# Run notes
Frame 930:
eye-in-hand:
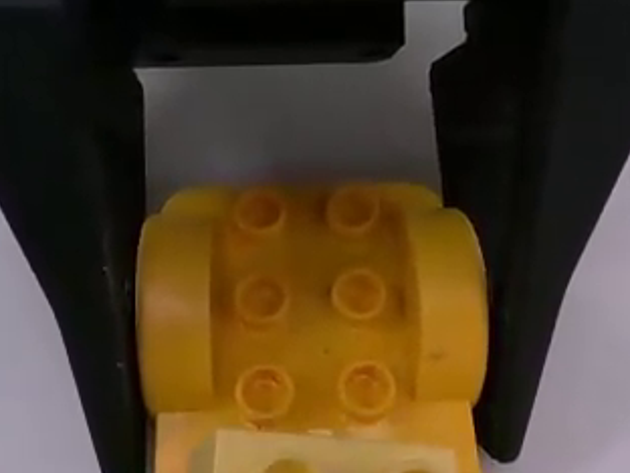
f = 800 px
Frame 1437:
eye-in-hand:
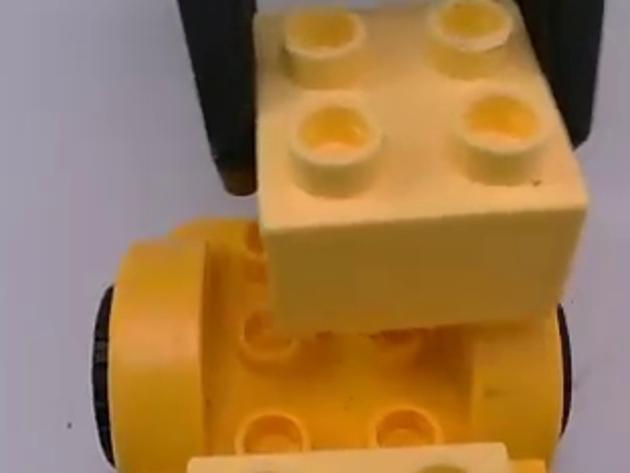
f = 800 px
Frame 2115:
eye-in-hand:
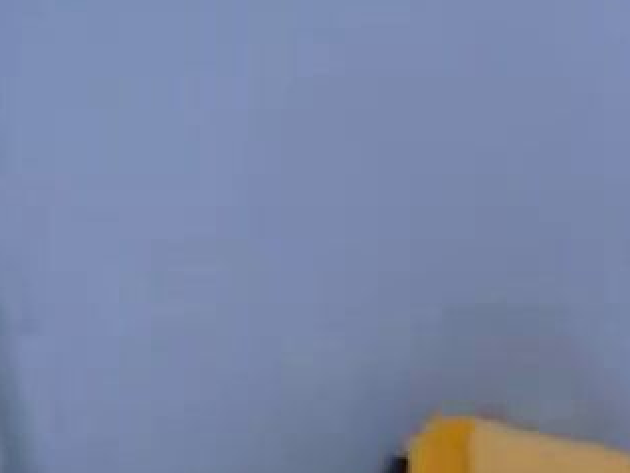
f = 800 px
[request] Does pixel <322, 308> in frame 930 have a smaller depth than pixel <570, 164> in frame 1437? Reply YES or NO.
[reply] NO
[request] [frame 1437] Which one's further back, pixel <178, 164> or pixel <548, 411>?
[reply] pixel <178, 164>
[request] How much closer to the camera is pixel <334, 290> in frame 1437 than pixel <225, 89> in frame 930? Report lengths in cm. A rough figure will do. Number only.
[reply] 9
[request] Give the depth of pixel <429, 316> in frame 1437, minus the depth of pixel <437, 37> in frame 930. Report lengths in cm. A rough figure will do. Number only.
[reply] -10
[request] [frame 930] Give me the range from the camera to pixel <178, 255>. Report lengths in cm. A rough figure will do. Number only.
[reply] 12
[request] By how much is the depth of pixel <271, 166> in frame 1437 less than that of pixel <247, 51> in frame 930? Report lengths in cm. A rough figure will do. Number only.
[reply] 6
